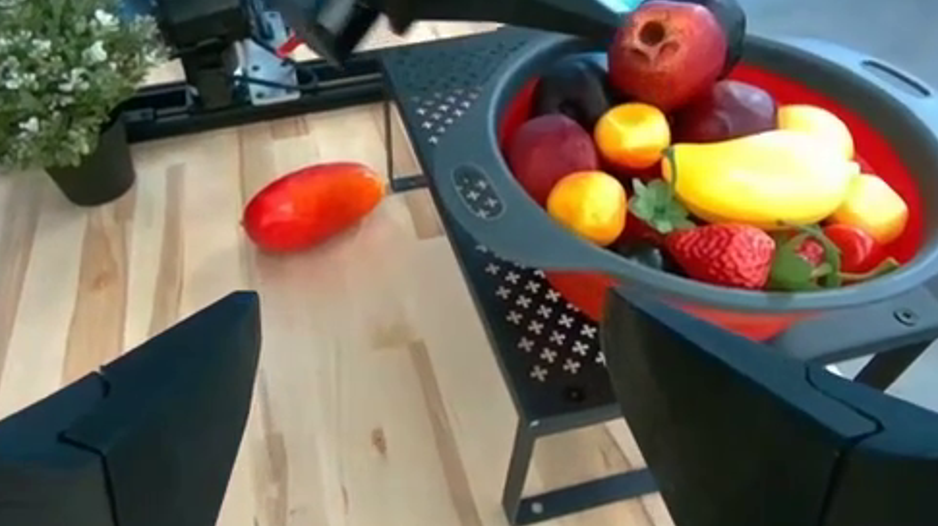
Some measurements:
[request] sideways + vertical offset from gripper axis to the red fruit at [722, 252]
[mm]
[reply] 110 millimetres right, 35 millimetres down
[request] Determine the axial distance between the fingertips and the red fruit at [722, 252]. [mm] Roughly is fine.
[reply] 109 millimetres
